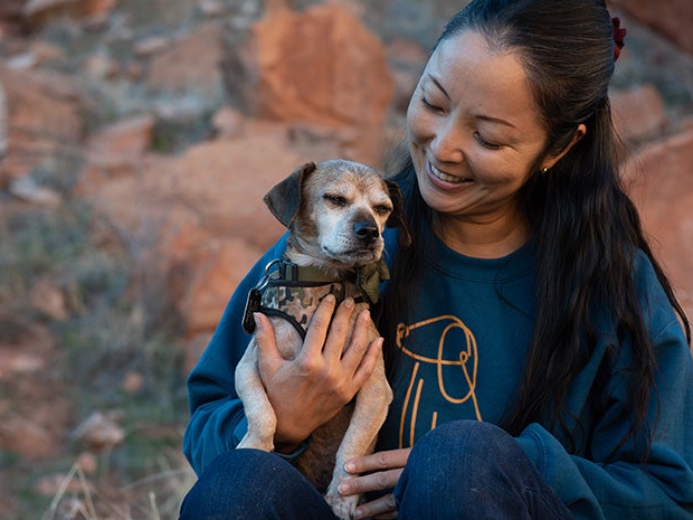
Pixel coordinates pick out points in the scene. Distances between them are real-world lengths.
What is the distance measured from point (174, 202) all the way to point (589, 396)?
6352mm

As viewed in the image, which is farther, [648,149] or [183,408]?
[648,149]

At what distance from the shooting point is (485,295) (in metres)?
2.98

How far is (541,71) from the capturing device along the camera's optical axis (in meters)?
2.81

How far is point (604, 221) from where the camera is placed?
118 inches

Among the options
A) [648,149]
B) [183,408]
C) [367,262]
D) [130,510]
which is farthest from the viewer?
[648,149]

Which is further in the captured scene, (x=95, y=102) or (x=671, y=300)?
(x=95, y=102)

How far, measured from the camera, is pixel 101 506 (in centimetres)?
549

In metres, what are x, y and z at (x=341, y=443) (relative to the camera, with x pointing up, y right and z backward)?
(-0.59, -0.02, -2.89)

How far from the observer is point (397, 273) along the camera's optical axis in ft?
9.84

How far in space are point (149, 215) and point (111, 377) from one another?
163 centimetres

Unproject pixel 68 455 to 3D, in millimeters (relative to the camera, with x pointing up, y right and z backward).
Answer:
(-1383, -1964, -6282)

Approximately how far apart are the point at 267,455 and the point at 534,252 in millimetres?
1183

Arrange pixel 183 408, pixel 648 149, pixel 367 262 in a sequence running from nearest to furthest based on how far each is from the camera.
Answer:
1. pixel 367 262
2. pixel 183 408
3. pixel 648 149

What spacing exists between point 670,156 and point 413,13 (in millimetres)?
9975

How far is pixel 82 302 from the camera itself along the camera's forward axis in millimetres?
8050

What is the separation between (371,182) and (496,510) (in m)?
1.28

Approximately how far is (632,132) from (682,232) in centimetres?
224

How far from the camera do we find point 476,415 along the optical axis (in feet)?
9.37

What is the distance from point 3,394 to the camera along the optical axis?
6813 mm

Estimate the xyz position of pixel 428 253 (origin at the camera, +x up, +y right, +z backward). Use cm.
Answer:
(2, 28, -308)

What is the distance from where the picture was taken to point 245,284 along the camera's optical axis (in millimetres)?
3156
